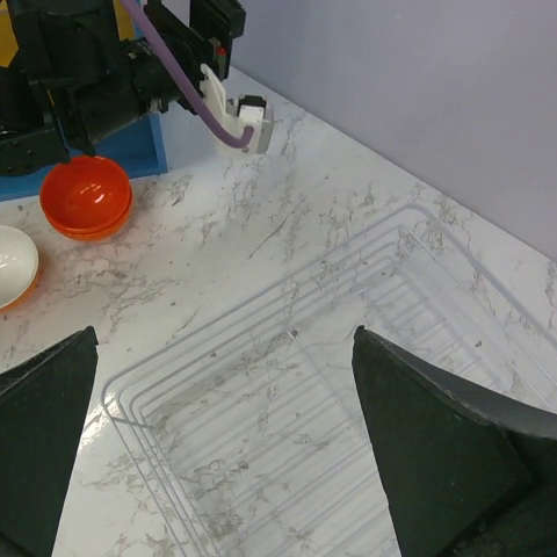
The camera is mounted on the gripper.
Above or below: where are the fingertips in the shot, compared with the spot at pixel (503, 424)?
Above

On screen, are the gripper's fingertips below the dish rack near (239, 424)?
No

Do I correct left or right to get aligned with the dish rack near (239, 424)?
Right

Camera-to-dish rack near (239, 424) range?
50.9 cm

